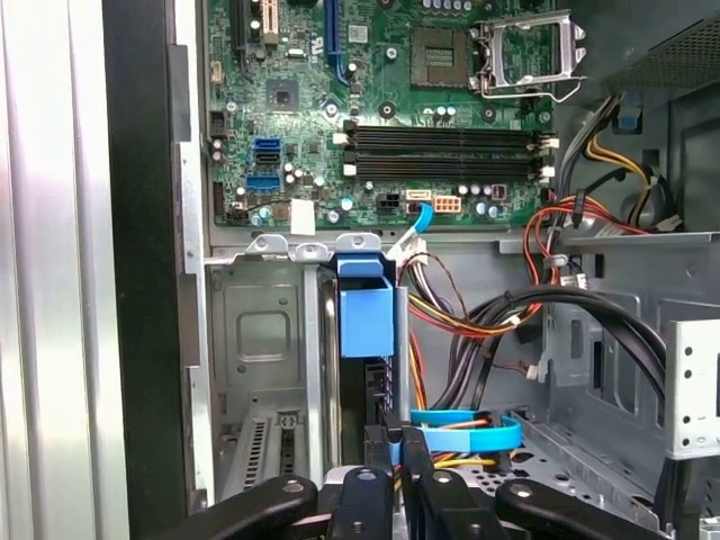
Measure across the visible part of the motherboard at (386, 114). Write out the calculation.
Actual span ≈ 25.0 cm
Edge pixels: (208, 114), (551, 114)
Span in the image = 551 − 208 = 343 px
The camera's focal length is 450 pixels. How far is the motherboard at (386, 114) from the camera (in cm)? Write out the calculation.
Distance = focal length × actual span ÷ span in the image = 450 × 25.0 ÷ 343 = 32.8 cm
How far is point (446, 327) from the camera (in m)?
0.282
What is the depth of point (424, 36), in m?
0.319
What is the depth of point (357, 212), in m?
0.319
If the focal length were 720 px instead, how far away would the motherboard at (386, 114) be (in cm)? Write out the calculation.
Distance = focal length × actual span ÷ span in the image = 720 × 25.0 ÷ 343 = 52.5 cm
